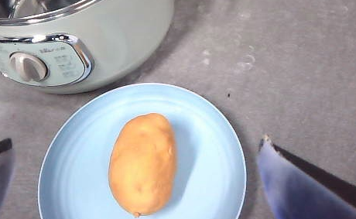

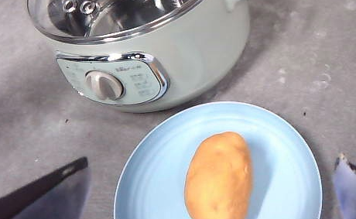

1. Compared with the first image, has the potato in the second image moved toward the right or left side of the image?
right
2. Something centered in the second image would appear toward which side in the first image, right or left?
left
